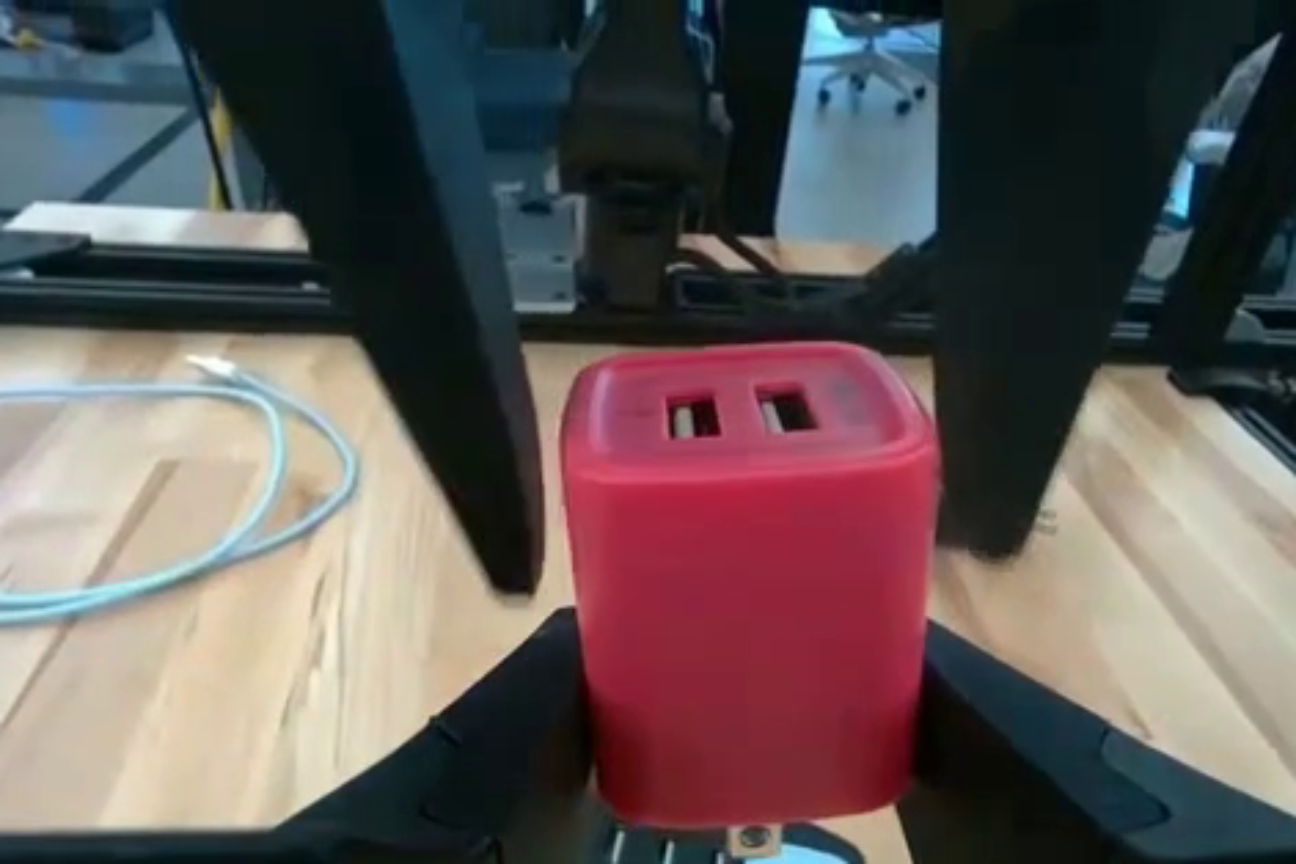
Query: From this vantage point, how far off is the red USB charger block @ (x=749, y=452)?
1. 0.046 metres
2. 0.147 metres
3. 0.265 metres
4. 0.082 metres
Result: 4
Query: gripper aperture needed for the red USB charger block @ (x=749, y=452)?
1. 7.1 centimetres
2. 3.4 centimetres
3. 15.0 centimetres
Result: 2
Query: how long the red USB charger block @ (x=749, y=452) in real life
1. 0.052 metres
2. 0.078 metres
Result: 1
